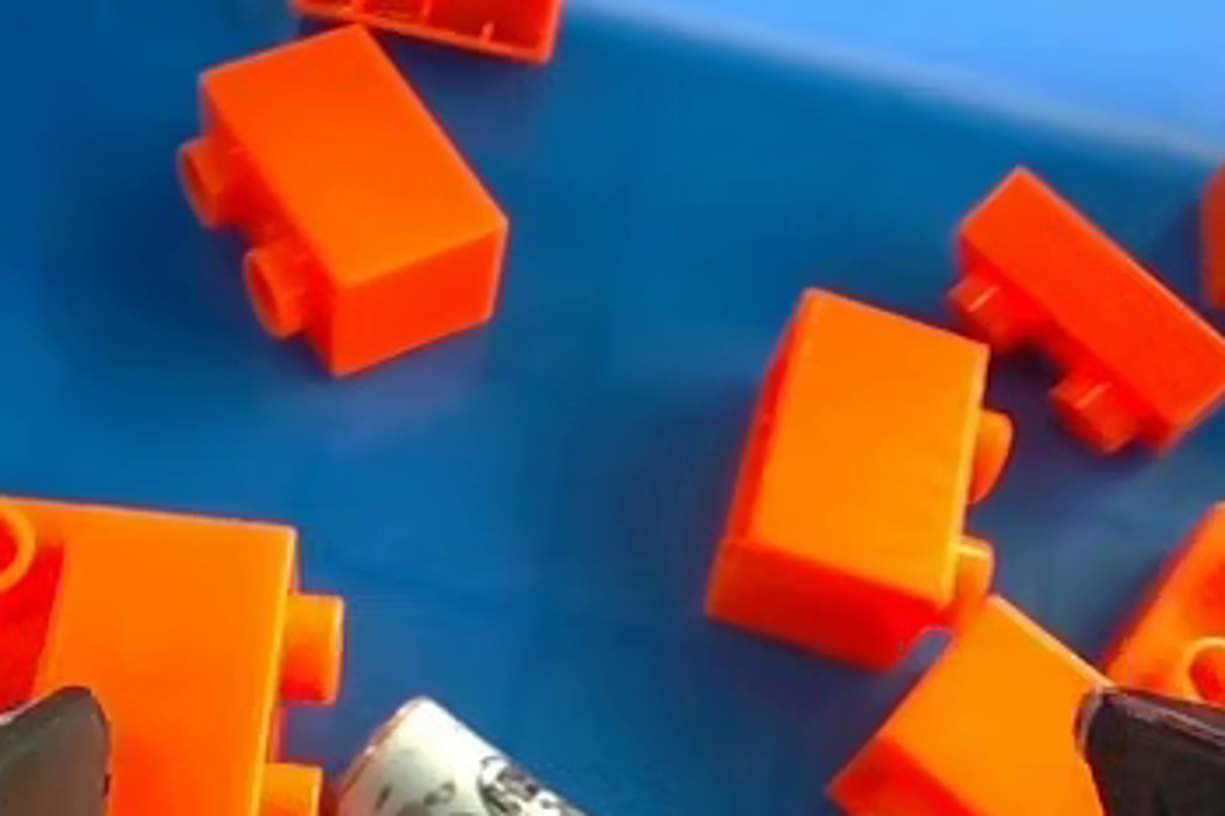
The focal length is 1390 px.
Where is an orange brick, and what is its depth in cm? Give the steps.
Position in the image: (869, 453)
Endpoints: (829, 652), (918, 325)
Size in pixels = sqrt((918 - 829)^2 + (652 - 325)^2) = 339 px
Real size ≈ 3.4 cm
Distance from the camera = focal length * real size / size in pixels = 1390 * 3.4 / 339 = 13.9 cm
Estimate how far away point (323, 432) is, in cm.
14.2
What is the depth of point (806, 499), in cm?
12.6
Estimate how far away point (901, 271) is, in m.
0.161
